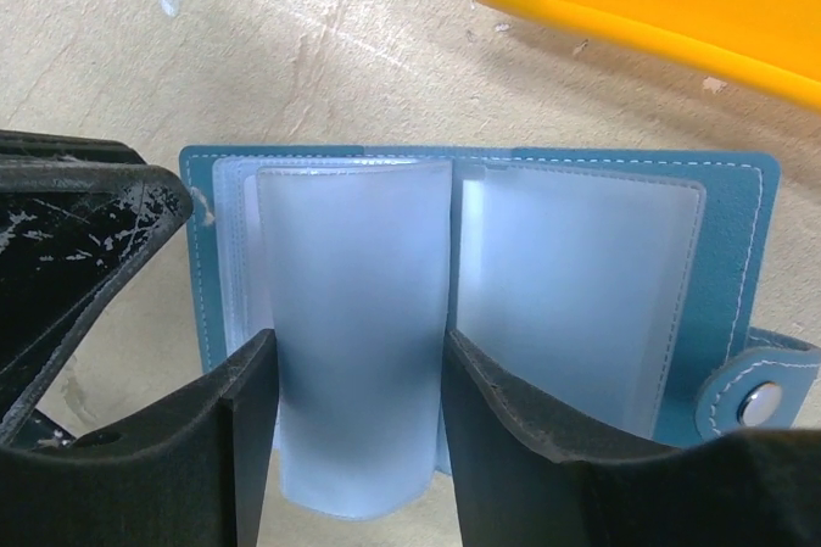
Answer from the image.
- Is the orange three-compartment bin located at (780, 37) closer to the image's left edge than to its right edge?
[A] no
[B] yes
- A
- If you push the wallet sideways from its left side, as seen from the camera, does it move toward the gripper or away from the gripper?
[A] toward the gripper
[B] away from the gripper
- B
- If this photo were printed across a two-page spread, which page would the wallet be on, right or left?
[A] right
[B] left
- A
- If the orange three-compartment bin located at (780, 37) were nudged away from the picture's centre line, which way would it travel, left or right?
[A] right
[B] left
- A
